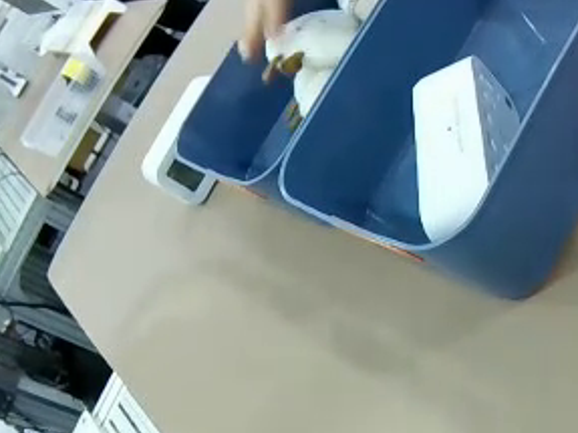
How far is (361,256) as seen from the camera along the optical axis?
1.876ft

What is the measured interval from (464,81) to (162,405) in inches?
16.72

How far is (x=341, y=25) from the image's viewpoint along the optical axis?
2.124 ft

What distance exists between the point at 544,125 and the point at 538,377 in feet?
0.485

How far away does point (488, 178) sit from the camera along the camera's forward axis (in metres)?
0.398

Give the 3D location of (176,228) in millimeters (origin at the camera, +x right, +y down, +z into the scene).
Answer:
(-129, 12, 825)

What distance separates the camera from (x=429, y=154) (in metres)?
0.436

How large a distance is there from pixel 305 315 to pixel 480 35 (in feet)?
0.891

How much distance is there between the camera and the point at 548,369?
1.319 ft

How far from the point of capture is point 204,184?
0.805 metres

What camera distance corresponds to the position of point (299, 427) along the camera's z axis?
0.531 meters

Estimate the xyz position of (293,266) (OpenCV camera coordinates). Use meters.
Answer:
(0.003, 0.043, 0.630)

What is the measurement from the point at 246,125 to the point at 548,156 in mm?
393

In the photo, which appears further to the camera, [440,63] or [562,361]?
[440,63]

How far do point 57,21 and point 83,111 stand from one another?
65.7cm

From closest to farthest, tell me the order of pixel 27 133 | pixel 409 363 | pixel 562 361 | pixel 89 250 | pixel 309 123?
pixel 562 361 < pixel 409 363 < pixel 309 123 < pixel 89 250 < pixel 27 133

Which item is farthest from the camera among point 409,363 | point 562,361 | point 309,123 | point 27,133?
point 27,133

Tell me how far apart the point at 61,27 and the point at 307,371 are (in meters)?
1.855

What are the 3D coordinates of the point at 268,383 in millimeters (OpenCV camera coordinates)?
(-18, 134, 581)

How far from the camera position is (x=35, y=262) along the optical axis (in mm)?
1977

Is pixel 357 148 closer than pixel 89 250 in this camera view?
Yes

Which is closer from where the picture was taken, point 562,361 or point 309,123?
point 562,361

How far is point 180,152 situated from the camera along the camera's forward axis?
2.220 ft
